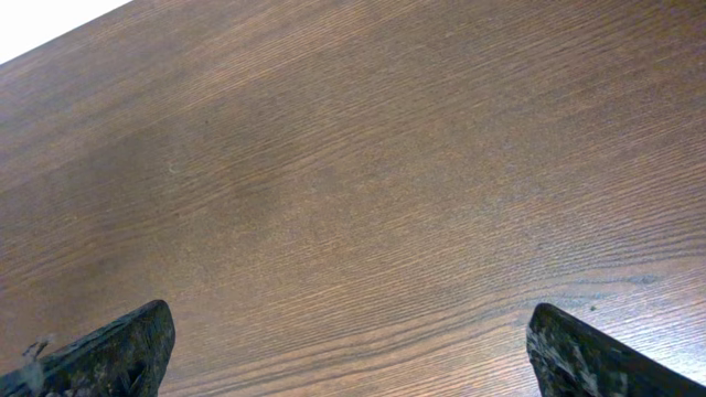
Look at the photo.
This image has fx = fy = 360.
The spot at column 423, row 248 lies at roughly 11.1 inches from the camera.
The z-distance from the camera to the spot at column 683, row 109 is 10.4 inches.
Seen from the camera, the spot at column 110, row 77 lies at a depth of 14.4 inches.
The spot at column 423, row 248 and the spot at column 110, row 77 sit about 14.0 inches from each other.
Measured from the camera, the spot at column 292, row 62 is 13.0 inches away.
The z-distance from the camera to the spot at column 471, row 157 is 11.3 inches.
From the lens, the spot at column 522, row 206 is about 10.8 inches away.
